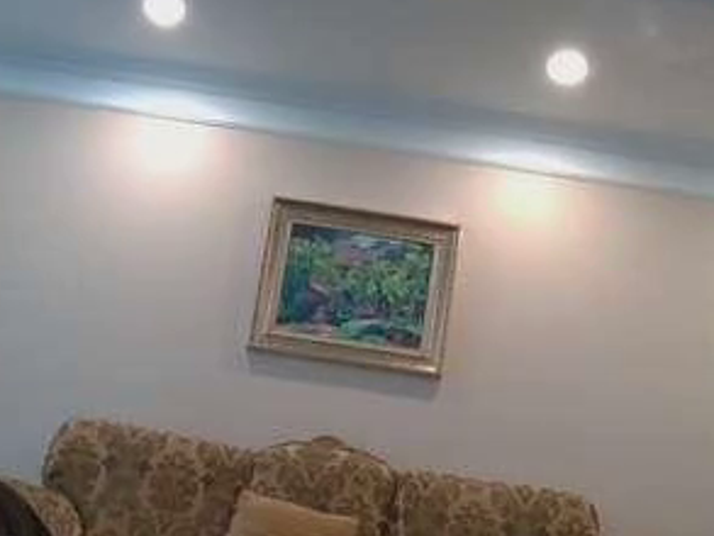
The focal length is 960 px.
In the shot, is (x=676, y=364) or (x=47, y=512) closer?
(x=47, y=512)

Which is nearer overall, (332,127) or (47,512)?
(47,512)

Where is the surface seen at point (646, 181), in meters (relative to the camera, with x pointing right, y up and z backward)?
(1.239, 0.362, -4.181)

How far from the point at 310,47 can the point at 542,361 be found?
1.57 meters

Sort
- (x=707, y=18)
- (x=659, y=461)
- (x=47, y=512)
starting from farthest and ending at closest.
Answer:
(x=659, y=461) → (x=707, y=18) → (x=47, y=512)

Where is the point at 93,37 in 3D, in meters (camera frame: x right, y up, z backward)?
(-1.091, 0.944, -4.076)

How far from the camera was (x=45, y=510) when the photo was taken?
2.91m

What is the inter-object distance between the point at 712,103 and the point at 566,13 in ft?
2.74

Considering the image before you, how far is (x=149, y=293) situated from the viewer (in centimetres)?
391.6

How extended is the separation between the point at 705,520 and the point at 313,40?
246.1cm

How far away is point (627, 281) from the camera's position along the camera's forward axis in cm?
403.8

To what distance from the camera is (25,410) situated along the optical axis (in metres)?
3.73

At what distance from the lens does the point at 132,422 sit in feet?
12.29

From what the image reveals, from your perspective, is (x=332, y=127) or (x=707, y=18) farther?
(x=332, y=127)

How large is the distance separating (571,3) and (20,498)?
8.022 ft

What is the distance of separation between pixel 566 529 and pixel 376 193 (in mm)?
1597

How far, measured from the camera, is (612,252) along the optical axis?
407.5 centimetres

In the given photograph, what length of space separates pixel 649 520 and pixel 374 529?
116.1cm

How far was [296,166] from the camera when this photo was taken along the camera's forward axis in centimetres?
411.9

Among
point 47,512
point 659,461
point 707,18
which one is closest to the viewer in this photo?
point 47,512

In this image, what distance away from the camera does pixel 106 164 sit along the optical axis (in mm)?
4077

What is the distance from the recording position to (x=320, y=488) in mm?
3429

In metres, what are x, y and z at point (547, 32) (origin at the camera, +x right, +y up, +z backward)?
(0.688, 0.844, -3.608)
